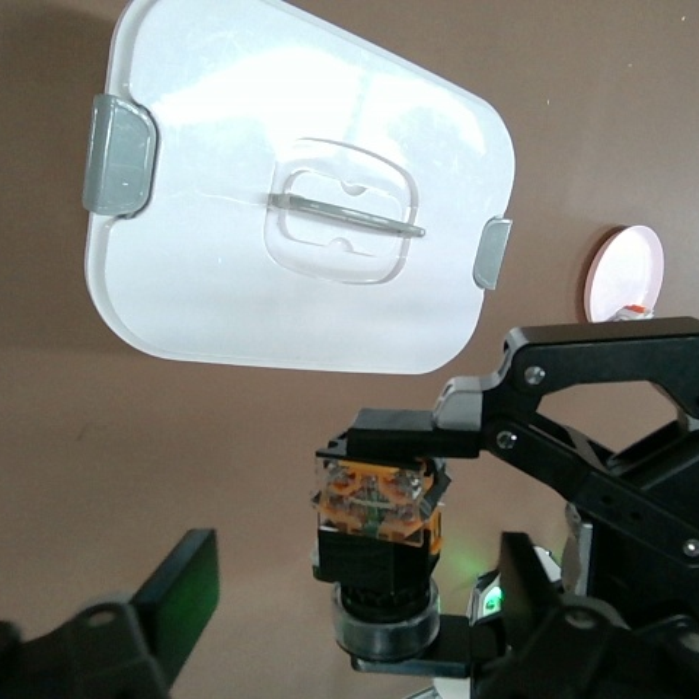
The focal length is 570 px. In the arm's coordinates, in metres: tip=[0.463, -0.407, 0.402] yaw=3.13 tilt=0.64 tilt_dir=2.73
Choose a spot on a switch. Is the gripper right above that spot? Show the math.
Switch: pixel (376, 513)
Spot straight below the gripper: (358, 569)
Gap right in the image ≈ 0.004 m
Gap up in the image ≈ 0.019 m
Image right, in the arm's axes = (cos(yaw), sin(yaw)) = (cos(3.13), sin(3.13)) = (-1.000, 0.012)
Image up, in the arm's axes = (-sin(yaw), cos(yaw)) = (-0.012, -1.000)
Move = gap right × image right + gap up × image up = 0.004 × (-1.000, 0.012) + 0.019 × (-0.012, -1.000) = (-0.004, -0.019) m
New position = tip + move = (0.463, -0.407) + (-0.004, -0.019) = (0.459, -0.426) m
Distance to move = √((-0.004)² + (-0.019)²) = 0.019 m
Lined up (within 0.02 m)? 0.019 < 0.02, so yes
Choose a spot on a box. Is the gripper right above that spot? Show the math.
Box: pixel (302, 204)
Spot straight below the gripper: (358, 569)
Gap right in the image ≈ 0.108 m, after correcting for the viewing angle (in raw pixels, the point is left of the landing spot)
Gap up in the image ≈ 0.086 m
Image right, in the arm's axes = (cos(yaw), sin(yaw)) = (cos(3.13), sin(3.13)) = (-1.000, 0.012)
Image up, in the arm's axes = (-sin(yaw), cos(yaw)) = (-0.012, -1.000)
Move = gap right × image right + gap up × image up = 0.108 × (-1.000, 0.012) + 0.086 × (-0.012, -1.000) = (-0.109, -0.085) m
New position = tip + move = (0.463, -0.407) + (-0.109, -0.085) = (0.354, -0.492) m
Distance to move = √((-0.109)² + (-0.085)²) = 0.138 m
Lined up (within 0.02 m)? 0.138 ≥ 0.02, so no
